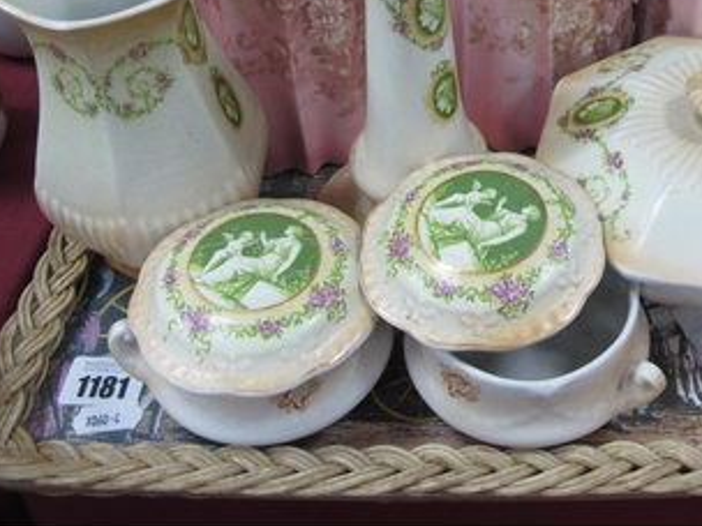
How wide do my fingers need to spread to hold the small squat pot at [255, 324] (cm)? 9.4
Measure the width of the green cameo medallion at [481, 222] from the image. I need it in cm. 4.8
Find the distance between the green cameo medallion at [481, 222] and the camera. I need it in cm. 58.6
I'd like the distance from the camera to the small squat pot at [255, 324]. I need it in cm. 56.9
How distant is the small squat pot at [255, 324] from the green cameo medallion at [481, 222] (cm)? 8.9
